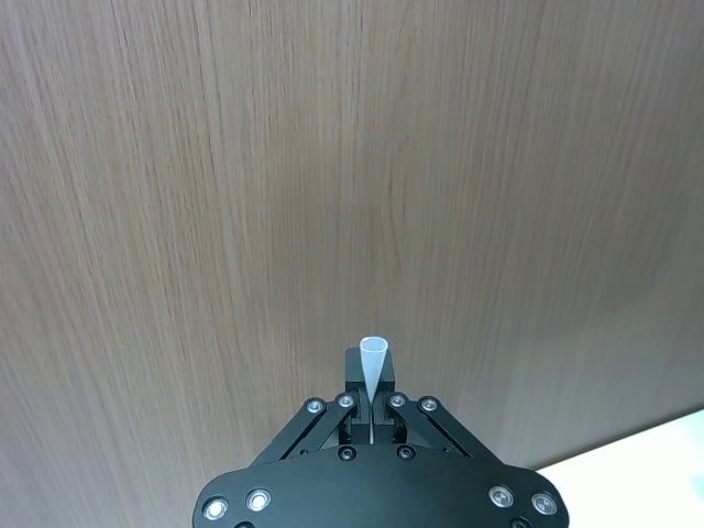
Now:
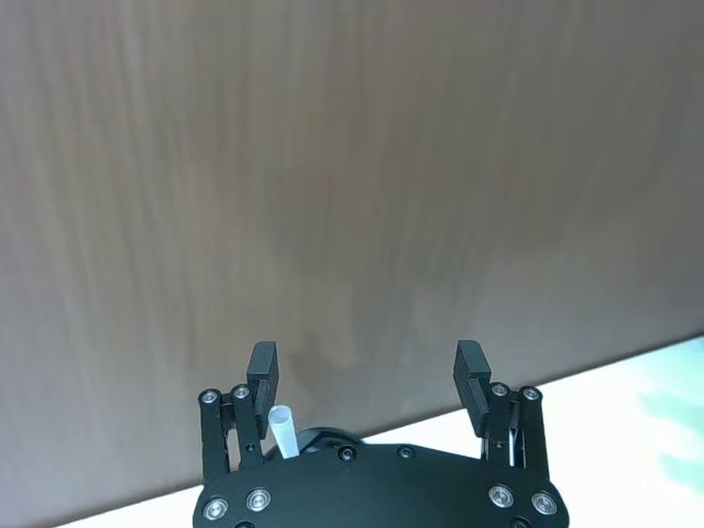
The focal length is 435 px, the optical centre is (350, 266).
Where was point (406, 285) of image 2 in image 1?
[418, 395]
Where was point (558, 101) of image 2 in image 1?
[521, 246]
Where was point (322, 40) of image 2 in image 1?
[335, 246]
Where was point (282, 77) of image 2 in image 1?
[308, 274]
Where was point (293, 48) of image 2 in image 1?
[315, 255]
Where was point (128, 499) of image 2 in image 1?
out of view
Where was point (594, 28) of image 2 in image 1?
[539, 194]
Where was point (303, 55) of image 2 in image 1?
[322, 258]
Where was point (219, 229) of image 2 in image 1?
[270, 378]
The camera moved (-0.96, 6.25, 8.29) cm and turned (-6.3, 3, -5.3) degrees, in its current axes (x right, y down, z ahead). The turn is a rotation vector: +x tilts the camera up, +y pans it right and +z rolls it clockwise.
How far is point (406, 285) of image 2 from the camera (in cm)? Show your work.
In image 1: (418, 395)
Lens distortion: small
Without the rotation = (418, 395) rotated by (6.3, -3, 5.3) degrees = (384, 348)
Parallax in y = 348 - 285 = 63 px
Pixels from centre = 348 - 266 = 82 px
Depth = (focal length * move down - pixels from centre * move ahead) / parallax = (435 * 6.25 - 82 * 8.29) / 63 = (2718.75 - 679.78) / 63 = 2038.97 / 63 = 32.4 cm
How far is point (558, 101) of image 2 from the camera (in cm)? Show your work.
In image 1: (521, 246)
Lens distortion: small
Without the rotation = (521, 246) rotated by (6.3, -3, 5.3) degrees = (500, 213)
Parallax in y = 213 - 101 = 112 px
Pixels from centre = 213 - 266 = -53 px
Depth = (focal length * move down - pixels from centre * move ahead) / parallax = (435 * 6.25 - (-53) * 8.29) / 112 = (2718.75 - (-439.37)) / 112 = 3158.12 / 112 = 28.2 cm
